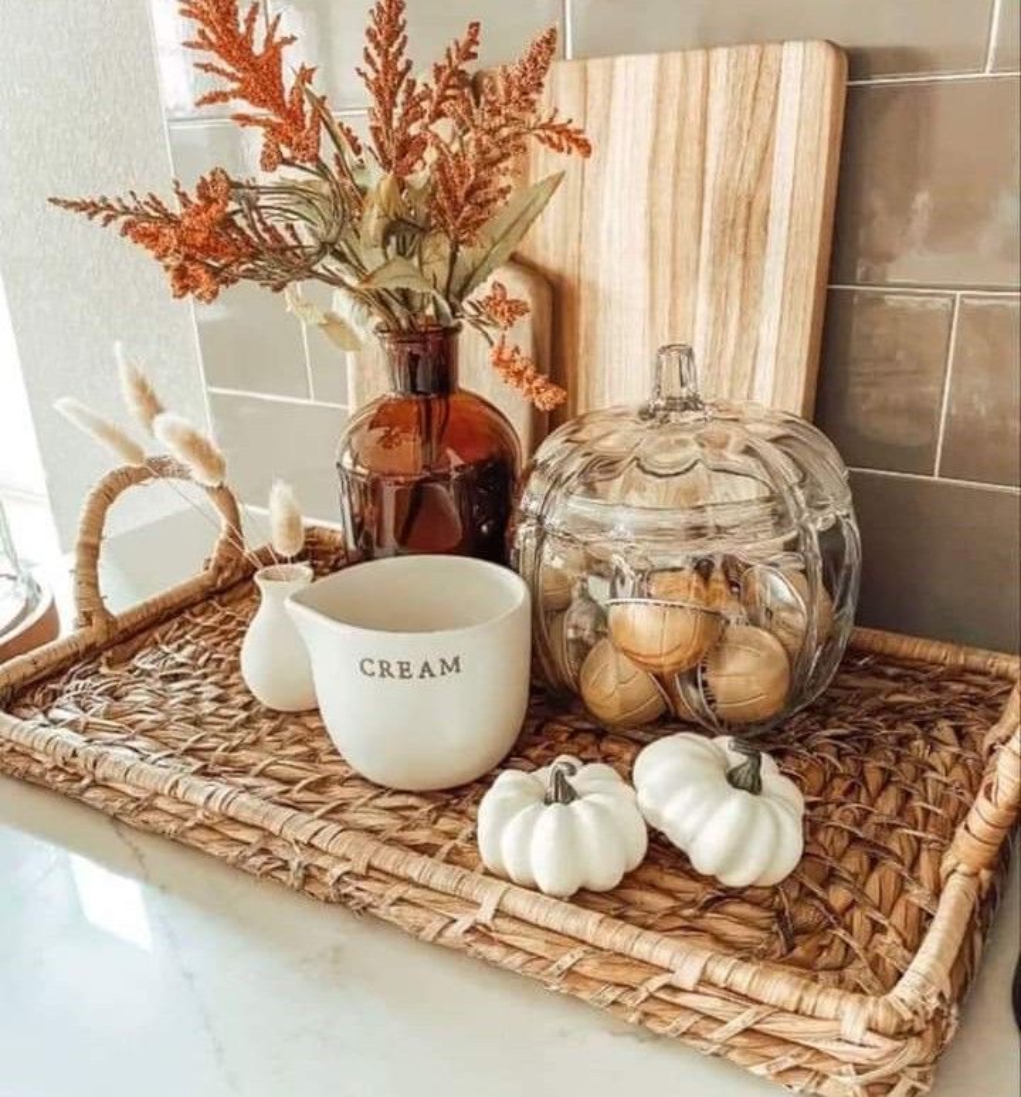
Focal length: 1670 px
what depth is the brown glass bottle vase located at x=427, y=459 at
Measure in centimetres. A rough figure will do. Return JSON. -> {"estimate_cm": 88}
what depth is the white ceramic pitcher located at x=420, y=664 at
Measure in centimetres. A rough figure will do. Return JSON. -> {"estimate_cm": 76}
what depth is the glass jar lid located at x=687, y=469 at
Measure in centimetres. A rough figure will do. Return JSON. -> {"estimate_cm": 82}
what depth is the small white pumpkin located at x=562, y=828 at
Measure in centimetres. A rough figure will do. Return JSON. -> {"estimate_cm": 72}
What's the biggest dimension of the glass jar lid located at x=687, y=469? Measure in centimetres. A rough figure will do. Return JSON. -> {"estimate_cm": 15}
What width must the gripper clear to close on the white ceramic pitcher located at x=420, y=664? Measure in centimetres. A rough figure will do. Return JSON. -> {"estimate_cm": 11}
